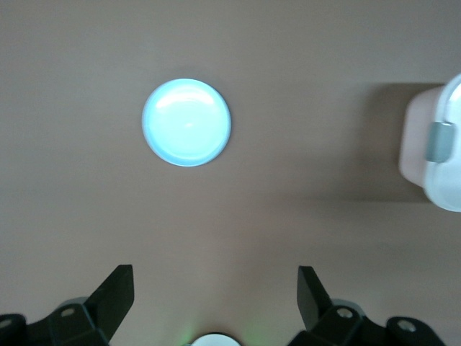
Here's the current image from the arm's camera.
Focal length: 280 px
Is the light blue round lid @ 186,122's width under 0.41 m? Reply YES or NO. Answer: YES.
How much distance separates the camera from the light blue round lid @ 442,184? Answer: 0.463 m, roughly.
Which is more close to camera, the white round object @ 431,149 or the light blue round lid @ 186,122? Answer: The white round object.
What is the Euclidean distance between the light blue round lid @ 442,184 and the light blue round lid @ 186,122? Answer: Estimated: 0.492 m.
